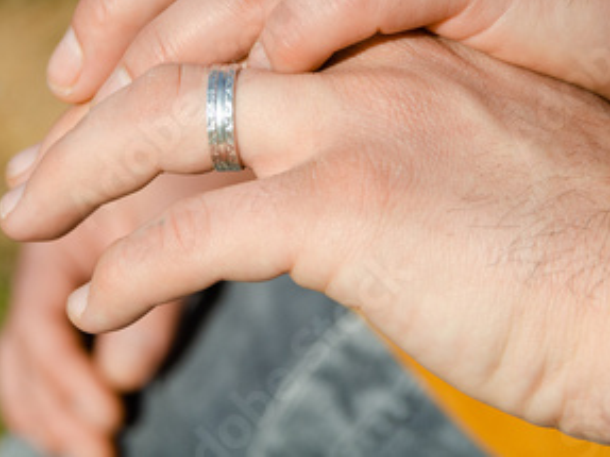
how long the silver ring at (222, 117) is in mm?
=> Best guess, 21 millimetres.
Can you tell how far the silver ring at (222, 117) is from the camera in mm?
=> Approximately 285 millimetres.
